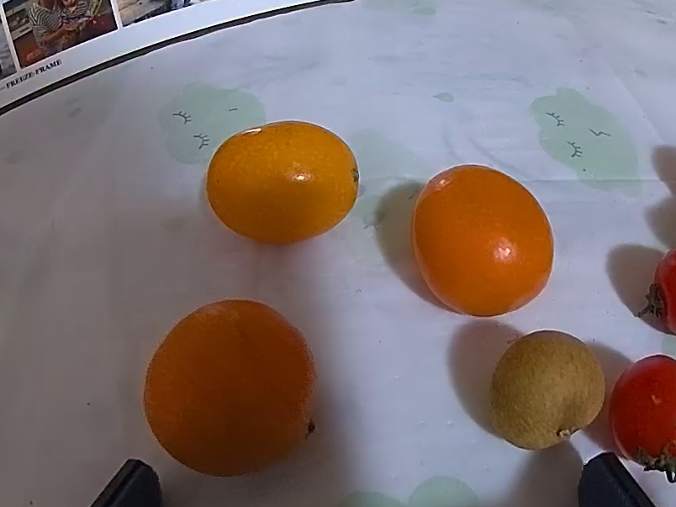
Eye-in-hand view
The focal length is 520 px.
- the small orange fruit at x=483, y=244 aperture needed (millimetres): 36
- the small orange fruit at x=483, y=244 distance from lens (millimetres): 121
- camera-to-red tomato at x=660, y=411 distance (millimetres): 100
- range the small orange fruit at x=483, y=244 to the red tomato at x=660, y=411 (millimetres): 57
